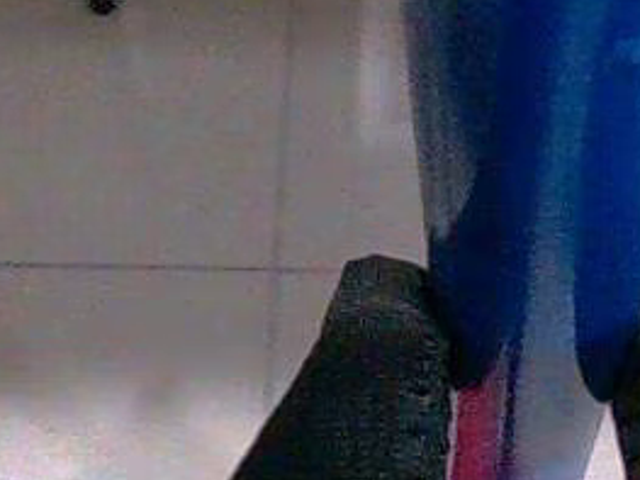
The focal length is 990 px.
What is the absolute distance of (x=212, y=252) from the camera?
2.715ft

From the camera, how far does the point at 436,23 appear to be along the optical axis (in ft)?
0.204

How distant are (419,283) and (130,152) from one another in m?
0.813

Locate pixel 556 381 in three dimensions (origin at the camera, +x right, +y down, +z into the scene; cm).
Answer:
(2.2, 1.3, 8.8)

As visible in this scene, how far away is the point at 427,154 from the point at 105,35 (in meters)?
0.919

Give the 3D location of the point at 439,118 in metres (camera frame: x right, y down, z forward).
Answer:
(0.008, -0.009, 0.068)

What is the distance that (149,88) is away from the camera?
915 millimetres

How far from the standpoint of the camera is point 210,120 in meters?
0.895

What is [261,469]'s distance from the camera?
6.8cm

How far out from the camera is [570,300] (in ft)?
0.251

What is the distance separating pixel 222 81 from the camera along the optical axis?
0.917 metres

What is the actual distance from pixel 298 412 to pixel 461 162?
0.071ft

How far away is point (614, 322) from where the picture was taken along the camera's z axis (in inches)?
3.19

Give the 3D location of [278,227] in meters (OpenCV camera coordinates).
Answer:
(-0.033, -0.011, 0.835)

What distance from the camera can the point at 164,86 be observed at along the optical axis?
916 millimetres
